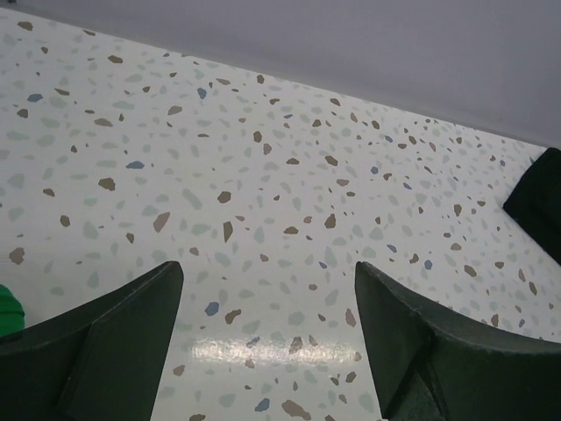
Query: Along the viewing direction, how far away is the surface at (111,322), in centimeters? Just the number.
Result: 8.6
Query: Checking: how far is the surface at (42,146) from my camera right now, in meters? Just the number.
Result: 0.375
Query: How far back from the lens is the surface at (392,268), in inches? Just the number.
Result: 17.4
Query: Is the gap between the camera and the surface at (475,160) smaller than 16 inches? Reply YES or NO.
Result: NO.
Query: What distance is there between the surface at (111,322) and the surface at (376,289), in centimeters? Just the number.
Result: 8.0
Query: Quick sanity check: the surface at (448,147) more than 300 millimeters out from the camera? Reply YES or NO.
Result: YES.
